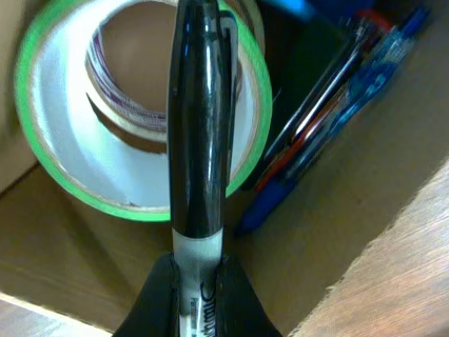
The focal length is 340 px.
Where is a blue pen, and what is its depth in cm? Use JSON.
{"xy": [374, 74], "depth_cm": 13.3}
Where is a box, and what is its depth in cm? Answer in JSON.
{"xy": [391, 210], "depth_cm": 10.4}
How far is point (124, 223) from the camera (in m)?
0.18
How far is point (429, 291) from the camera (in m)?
0.24
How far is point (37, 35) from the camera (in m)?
0.11
